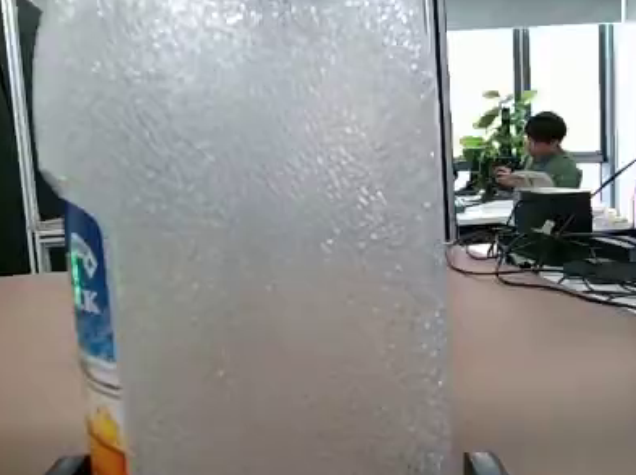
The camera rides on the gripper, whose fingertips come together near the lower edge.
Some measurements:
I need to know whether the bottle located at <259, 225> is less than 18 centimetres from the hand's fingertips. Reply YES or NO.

YES

